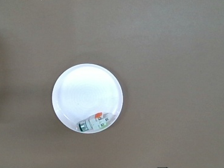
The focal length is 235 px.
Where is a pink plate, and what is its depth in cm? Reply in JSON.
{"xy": [87, 92], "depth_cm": 61.6}
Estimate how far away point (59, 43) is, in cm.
60.6
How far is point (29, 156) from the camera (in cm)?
65.7
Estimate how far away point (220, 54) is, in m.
0.596
